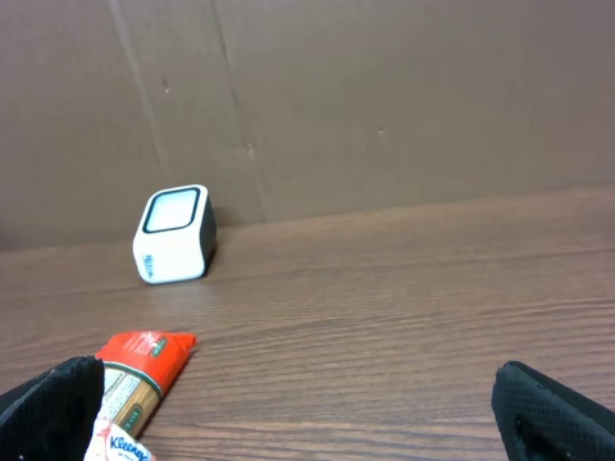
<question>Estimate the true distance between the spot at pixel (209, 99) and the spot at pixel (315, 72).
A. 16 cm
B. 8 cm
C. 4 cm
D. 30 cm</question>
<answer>A</answer>
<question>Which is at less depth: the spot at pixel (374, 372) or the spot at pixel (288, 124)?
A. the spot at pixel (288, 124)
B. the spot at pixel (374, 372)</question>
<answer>B</answer>
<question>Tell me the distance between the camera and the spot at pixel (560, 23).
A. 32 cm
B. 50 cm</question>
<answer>B</answer>
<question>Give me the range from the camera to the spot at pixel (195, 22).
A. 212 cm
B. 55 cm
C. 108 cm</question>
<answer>B</answer>
